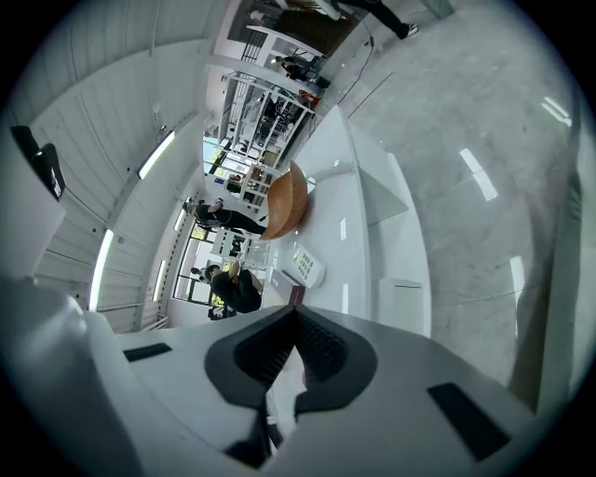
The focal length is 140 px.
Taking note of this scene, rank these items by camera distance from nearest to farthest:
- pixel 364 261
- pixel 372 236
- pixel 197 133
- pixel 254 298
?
pixel 364 261, pixel 372 236, pixel 254 298, pixel 197 133

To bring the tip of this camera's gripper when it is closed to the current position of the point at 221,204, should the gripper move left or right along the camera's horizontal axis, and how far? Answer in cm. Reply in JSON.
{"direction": "left", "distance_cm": 134.5}

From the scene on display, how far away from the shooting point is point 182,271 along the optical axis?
4.046m

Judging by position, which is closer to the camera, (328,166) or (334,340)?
(334,340)

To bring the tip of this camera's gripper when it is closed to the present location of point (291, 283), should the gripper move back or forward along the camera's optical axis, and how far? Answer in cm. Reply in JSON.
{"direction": "forward", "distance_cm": 19.6}

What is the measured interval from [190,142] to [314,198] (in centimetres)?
488.5

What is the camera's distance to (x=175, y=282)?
12.538 ft

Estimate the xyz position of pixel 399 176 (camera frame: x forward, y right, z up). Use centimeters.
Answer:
(48.1, 42.0, 24.6)

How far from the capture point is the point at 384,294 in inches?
9.86

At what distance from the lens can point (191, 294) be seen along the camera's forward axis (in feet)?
13.058

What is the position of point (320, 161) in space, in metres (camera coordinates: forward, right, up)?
(0.402, 0.074, 0.231)

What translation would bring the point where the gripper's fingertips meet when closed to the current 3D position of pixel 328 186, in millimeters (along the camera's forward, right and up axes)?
(220, 83, 173)

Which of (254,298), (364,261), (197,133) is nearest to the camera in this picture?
(364,261)

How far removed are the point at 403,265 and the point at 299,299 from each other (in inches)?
14.75

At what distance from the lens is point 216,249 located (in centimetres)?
170.5

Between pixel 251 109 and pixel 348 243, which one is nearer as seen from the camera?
pixel 348 243

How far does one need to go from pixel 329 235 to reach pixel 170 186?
15.625 ft

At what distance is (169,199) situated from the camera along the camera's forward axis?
318.9cm

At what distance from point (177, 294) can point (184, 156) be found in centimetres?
444.4

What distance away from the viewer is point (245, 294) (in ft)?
5.015

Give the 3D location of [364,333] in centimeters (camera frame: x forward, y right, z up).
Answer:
(6.2, 3.6, -5.1)

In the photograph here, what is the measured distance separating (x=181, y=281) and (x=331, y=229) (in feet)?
18.746

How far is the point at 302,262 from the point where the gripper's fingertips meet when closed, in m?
0.197

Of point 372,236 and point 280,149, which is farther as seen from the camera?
point 280,149

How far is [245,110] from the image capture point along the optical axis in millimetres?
2569

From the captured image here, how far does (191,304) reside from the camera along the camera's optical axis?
12.576 ft

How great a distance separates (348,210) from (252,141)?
4.289 metres
